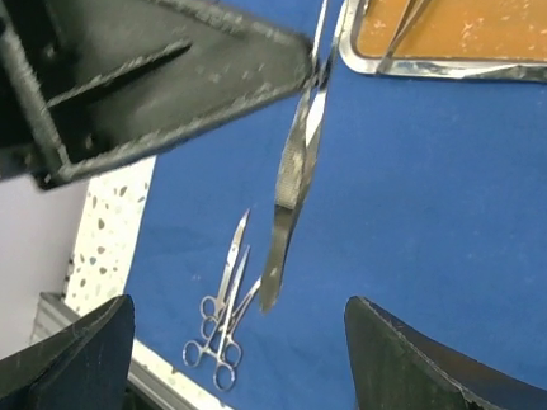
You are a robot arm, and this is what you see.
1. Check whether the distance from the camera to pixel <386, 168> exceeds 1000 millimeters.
Nope
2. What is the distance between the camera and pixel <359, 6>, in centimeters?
47.6 centimeters
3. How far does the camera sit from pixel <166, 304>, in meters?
0.603 meters
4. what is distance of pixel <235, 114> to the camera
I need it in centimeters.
14.5 centimeters
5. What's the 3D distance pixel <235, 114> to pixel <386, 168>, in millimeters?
316 millimeters
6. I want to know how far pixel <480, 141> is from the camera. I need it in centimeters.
39.6 centimeters
